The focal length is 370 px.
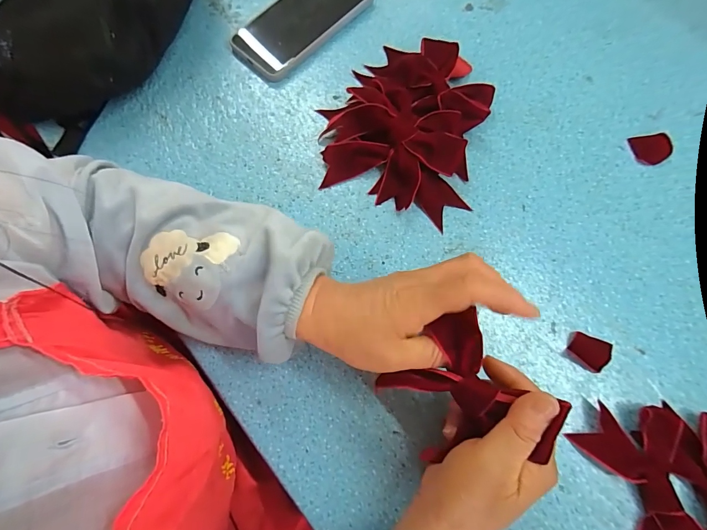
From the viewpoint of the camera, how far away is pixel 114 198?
266 millimetres

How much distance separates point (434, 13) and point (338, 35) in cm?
11.4

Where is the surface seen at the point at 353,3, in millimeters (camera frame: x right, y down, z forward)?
(0, -298, 417)

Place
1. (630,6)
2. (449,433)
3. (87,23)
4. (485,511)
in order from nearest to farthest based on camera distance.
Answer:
(485,511), (449,433), (87,23), (630,6)

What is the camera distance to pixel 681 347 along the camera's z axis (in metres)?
0.320

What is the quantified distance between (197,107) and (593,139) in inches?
16.38

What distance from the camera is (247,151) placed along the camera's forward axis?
1.237ft

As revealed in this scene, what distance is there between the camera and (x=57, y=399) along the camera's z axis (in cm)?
19.5

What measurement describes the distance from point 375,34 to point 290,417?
41.4 cm

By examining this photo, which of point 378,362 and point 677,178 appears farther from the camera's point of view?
point 677,178

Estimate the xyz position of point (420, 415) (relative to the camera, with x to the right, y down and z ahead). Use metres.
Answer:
(0.056, 0.125, 0.305)

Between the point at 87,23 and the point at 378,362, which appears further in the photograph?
the point at 87,23

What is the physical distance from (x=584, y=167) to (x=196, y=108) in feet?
1.335

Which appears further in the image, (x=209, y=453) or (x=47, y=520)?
(x=209, y=453)

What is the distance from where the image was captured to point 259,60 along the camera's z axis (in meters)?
0.399

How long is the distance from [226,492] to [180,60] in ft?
1.447

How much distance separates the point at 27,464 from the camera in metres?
0.171

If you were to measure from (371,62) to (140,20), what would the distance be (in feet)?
0.747

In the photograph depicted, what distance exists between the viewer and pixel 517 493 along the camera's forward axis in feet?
0.685

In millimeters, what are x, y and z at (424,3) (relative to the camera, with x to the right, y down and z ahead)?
(83, -305, 428)

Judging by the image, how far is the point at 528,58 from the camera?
408 millimetres

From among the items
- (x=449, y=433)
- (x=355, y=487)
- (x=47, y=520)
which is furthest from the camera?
(x=355, y=487)

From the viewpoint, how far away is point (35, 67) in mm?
332
